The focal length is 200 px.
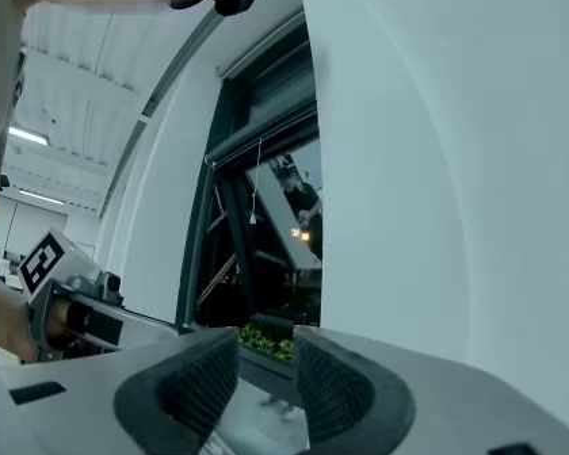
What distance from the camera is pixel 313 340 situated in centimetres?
9.0

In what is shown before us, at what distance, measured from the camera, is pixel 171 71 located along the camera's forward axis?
1.262 metres

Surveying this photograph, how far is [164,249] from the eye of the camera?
2.479 feet

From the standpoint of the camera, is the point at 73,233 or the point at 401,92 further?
the point at 73,233

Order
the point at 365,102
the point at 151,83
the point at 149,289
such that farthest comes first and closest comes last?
1. the point at 151,83
2. the point at 149,289
3. the point at 365,102

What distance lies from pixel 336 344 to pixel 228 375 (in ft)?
0.182

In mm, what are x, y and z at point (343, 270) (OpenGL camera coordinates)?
(43, -31, -145)

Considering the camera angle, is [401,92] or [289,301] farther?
[289,301]

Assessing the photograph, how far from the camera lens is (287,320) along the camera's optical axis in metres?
0.898

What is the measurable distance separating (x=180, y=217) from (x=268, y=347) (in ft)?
2.518

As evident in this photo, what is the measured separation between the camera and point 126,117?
1.753m

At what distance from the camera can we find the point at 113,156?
238.1 centimetres

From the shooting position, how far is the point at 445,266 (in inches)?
4.11

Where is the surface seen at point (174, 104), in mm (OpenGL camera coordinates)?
(-547, 630, -858)

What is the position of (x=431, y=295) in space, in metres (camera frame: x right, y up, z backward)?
(0.087, -0.039, -0.105)

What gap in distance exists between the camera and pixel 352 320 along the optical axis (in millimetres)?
130

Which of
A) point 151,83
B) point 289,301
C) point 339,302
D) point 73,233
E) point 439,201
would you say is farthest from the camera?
point 73,233

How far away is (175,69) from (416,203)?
6.322 ft

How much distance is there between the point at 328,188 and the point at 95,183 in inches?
199.30

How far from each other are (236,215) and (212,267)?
0.966ft

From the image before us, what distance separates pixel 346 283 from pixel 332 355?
0.071 meters

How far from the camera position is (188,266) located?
2.710ft

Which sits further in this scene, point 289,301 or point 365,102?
point 289,301
